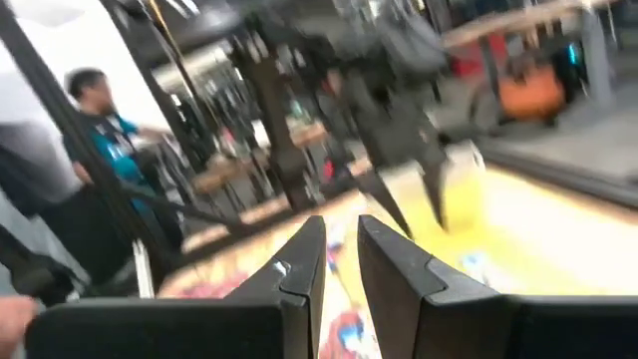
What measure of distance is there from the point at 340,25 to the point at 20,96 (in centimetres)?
362.7

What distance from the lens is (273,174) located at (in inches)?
28.62

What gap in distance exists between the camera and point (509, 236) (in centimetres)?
42.3

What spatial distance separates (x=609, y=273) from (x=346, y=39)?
360 millimetres

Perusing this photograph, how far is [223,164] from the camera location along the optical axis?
6.146ft

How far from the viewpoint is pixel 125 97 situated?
2163 millimetres

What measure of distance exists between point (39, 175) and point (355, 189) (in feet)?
10.343

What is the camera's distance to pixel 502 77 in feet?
9.156

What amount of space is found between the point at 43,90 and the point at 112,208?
0.255 meters

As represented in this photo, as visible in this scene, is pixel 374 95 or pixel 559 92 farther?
pixel 559 92

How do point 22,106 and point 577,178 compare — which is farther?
point 22,106

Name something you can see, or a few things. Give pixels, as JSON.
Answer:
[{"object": "person", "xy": [95, 130]}]

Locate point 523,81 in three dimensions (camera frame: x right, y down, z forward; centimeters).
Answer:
(167.7, -78.0, 260.5)

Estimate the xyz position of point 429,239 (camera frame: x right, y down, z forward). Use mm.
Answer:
(163, 89, 470)

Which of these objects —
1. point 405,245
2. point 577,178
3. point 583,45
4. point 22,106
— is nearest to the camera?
point 405,245

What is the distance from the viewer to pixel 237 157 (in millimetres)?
1876

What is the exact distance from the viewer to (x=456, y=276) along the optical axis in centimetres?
6.6

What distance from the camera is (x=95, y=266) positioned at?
290.8 centimetres
